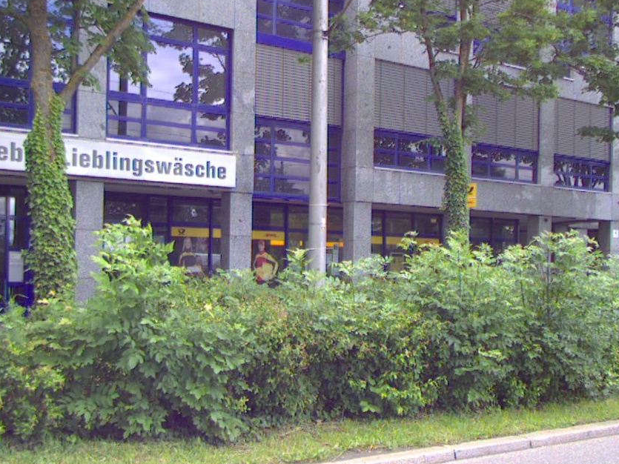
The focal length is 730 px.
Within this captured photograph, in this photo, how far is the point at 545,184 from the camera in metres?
24.1

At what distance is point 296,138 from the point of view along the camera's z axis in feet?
62.6

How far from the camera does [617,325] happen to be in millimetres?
9223

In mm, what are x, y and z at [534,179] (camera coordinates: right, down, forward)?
(6960, -1579, 23762)

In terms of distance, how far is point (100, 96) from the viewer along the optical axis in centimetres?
1521

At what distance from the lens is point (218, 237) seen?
17.4 m

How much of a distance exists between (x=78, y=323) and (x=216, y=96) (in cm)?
1296

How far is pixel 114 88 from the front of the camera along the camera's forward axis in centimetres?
1558

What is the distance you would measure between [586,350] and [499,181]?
1485 centimetres

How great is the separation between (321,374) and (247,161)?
10.9m

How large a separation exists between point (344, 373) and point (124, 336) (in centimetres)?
237

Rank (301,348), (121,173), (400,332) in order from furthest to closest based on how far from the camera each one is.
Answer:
1. (121,173)
2. (400,332)
3. (301,348)

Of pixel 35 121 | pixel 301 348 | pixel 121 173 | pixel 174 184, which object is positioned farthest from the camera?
pixel 174 184

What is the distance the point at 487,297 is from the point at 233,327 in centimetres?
312

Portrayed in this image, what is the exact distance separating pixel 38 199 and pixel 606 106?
18.2m

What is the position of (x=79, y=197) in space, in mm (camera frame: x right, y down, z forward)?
(-4841, -700, 14958)

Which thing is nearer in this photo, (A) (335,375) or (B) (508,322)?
(A) (335,375)

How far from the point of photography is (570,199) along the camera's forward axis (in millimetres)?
24947

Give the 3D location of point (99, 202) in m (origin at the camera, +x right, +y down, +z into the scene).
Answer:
(-5.28, -0.71, 17.91)

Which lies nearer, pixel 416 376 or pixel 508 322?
pixel 416 376

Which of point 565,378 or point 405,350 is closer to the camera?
point 405,350

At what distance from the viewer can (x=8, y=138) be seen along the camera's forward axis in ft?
45.5

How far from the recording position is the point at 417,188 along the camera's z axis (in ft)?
68.1
